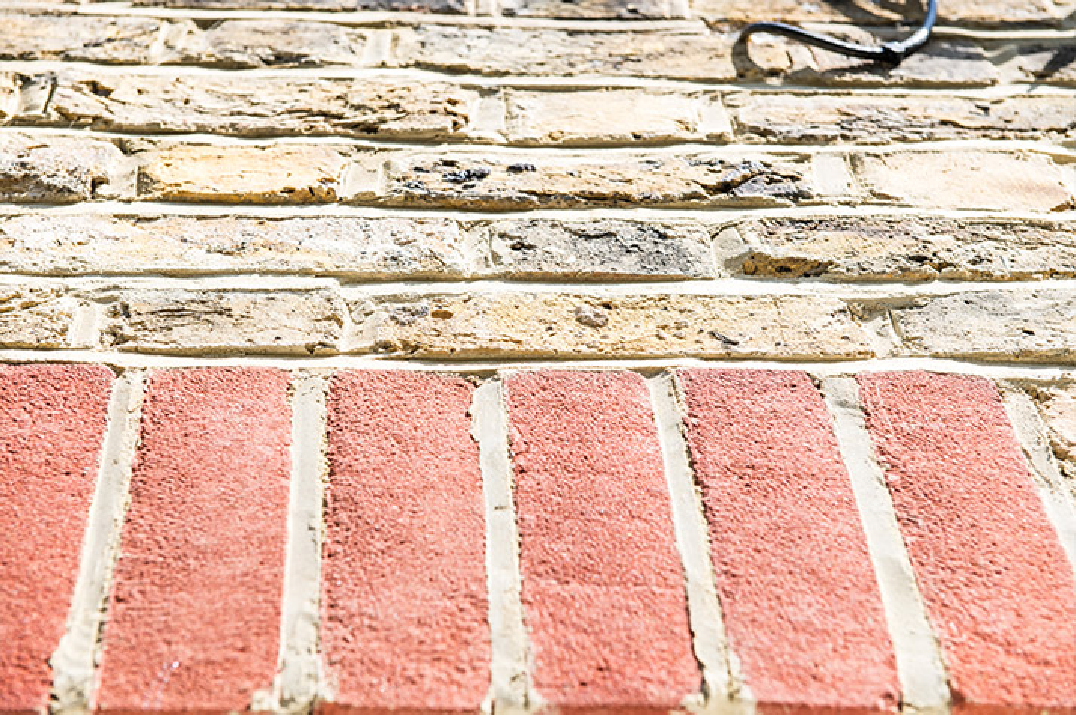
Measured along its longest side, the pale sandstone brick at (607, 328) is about 213 mm.
